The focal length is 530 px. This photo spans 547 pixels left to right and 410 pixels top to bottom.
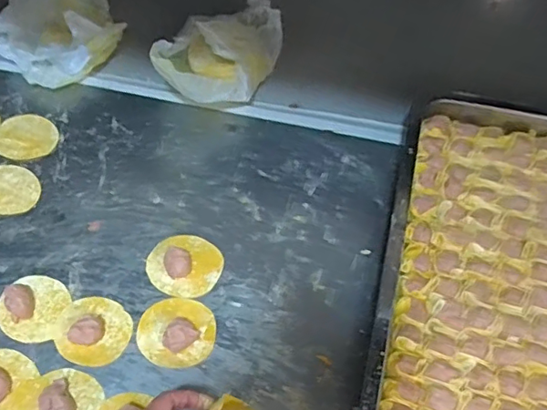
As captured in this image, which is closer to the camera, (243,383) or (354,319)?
(243,383)

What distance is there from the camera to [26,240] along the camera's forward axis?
1.908ft

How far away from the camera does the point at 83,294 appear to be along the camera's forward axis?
0.56m

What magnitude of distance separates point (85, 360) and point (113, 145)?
28.6 centimetres

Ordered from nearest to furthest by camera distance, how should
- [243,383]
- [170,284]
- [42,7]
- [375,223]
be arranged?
[243,383] → [170,284] → [375,223] → [42,7]

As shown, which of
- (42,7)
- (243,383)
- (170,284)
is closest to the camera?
(243,383)

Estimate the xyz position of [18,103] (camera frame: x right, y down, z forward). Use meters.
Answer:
(-0.342, -0.140, 0.695)

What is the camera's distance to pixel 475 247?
1.996 feet

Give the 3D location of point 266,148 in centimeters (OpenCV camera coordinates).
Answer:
(-1.3, -6.8, 69.6)

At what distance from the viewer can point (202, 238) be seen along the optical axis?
0.61 metres

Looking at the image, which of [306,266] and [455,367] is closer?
[455,367]

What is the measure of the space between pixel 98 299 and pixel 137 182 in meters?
0.16

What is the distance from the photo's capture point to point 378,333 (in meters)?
0.52

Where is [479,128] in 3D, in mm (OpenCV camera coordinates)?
(225, -79, 697)

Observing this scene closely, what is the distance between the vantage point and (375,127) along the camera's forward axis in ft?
2.44

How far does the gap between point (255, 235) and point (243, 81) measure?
0.20 m

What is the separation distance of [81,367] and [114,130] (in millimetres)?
319

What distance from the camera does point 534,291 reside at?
1.922 feet

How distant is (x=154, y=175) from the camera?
2.159 ft

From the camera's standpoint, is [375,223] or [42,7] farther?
[42,7]

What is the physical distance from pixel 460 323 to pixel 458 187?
0.16 meters

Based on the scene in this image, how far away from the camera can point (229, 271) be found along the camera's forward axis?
593 mm

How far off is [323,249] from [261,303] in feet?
0.32
